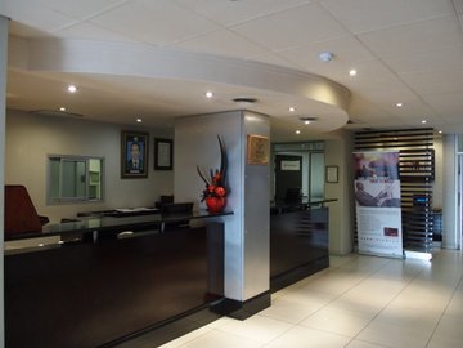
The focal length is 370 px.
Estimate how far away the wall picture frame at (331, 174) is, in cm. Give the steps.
Edges: (331, 165), (331, 183)
Actual size ≈ 37.7 cm
Size in the image = 183 - 165 = 18 px
Distance from the camera = focal length · actual size / size in the image = 370 · 37.7 / 18 = 774.9 cm
